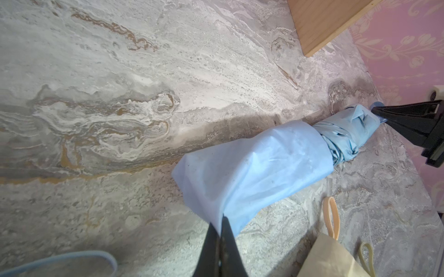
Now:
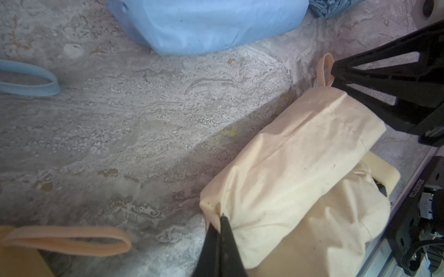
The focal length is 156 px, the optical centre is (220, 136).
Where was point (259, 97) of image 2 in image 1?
[282, 244]
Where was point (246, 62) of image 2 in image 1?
[272, 209]
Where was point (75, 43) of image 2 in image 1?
[136, 213]
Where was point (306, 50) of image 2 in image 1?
[319, 188]
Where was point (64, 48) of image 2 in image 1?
[126, 221]
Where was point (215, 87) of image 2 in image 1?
[246, 240]
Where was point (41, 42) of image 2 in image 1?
[108, 218]
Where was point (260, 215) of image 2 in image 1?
out of view
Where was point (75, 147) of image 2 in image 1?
out of view
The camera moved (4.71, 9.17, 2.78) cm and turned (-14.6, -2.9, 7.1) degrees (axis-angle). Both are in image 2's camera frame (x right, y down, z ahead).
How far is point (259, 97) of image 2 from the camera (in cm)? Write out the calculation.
In image 1: (282, 244)
Lens distortion: small, but non-square pixels can throw off triangulation
Depth ≈ 15.8 cm
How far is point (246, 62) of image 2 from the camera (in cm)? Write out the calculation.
In image 1: (272, 209)
Lens distortion: small, but non-square pixels can throw off triangulation
Depth ≈ 15.6 cm
